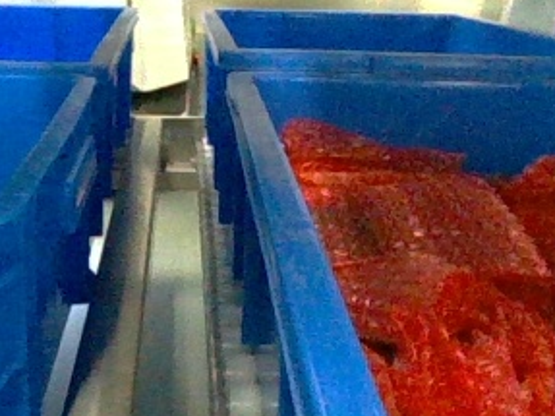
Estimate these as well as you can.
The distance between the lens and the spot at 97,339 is 49 cm.
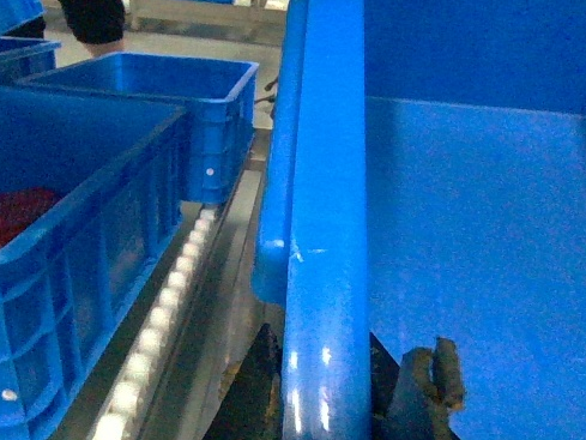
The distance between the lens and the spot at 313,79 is 12 cm.
